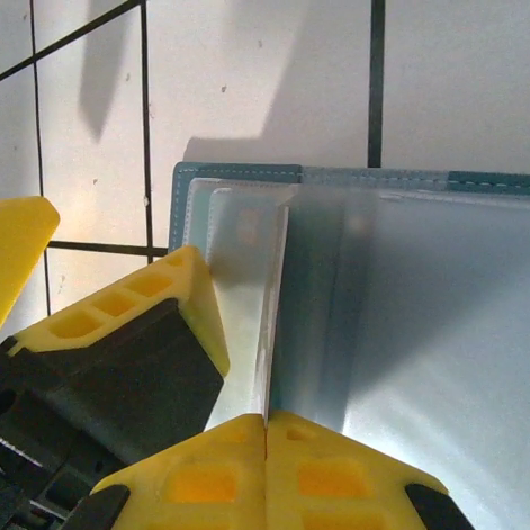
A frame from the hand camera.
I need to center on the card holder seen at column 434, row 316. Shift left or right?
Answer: Right
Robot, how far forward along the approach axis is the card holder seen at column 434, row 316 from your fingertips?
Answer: Around 1.0 in
